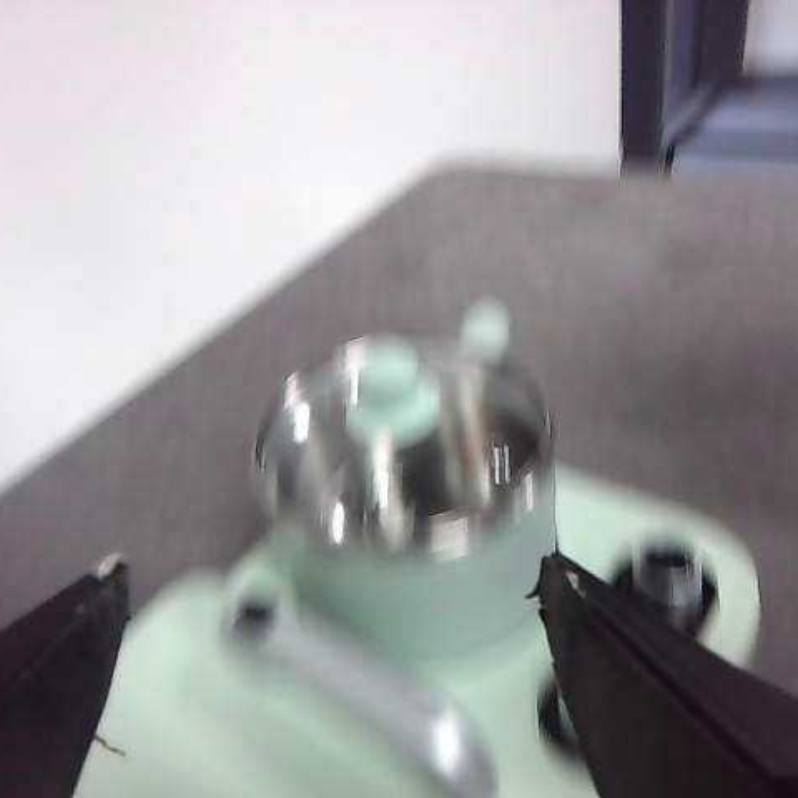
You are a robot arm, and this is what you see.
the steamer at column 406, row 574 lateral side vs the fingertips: Right
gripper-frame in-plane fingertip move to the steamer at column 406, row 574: Right: 3.2 centimetres and down: 12.7 centimetres
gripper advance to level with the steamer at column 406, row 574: 19.3 centimetres
